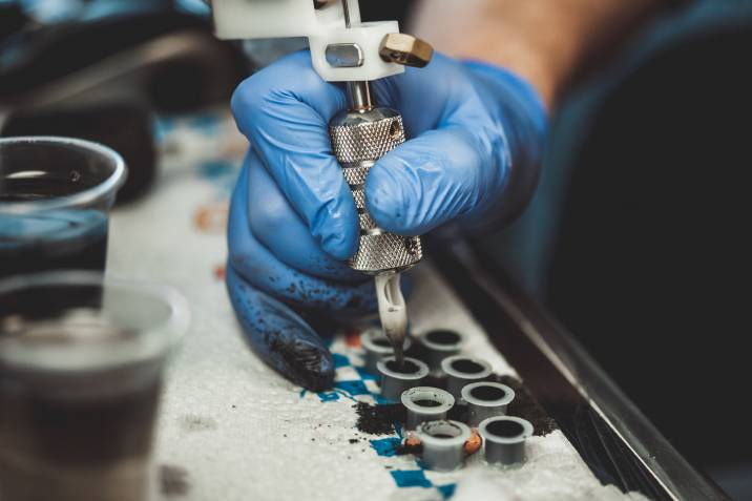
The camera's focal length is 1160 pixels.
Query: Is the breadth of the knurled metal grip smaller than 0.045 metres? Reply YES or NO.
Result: YES
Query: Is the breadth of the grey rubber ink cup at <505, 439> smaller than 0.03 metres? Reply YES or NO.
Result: YES
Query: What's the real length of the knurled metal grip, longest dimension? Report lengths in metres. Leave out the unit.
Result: 0.051
